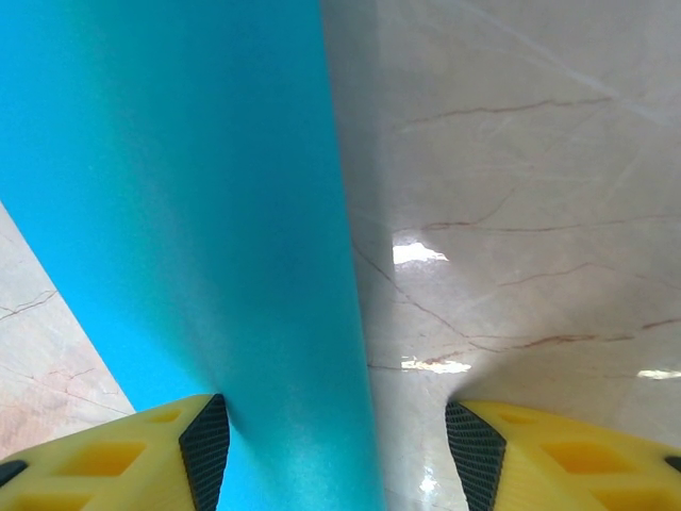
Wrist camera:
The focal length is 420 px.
Estimate the distance between the camera and the point at (208, 359).
Options: 19.9 cm | 9.4 cm | 4.5 cm
9.4 cm
Between the point at (208, 359) and the point at (526, 408), how far is it?
Options: 6.7 cm | 13.0 cm | 1.8 cm | 3.5 cm
6.7 cm
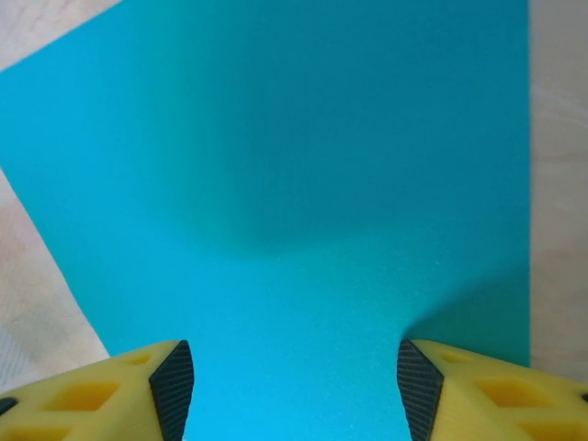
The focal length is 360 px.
Estimate the distance between the camera and the point at (390, 223).
Options: 11.5 cm | 7.8 cm | 5.3 cm
7.8 cm
Between the point at (471, 223) and the point at (343, 232), how far is it?
Options: 11.5 cm | 23.4 cm | 5.6 cm | 2.8 cm
2.8 cm
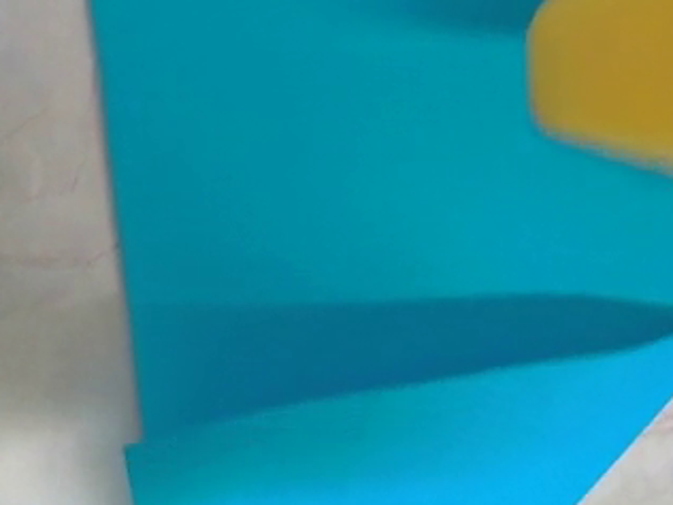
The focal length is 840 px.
Estimate the distance between the camera and the point at (105, 369).
Options: 3.6 cm | 13.4 cm | 7.0 cm | 1.9 cm
13.4 cm
Between the point at (339, 263) and the point at (184, 209), how far is it?
3.0 cm
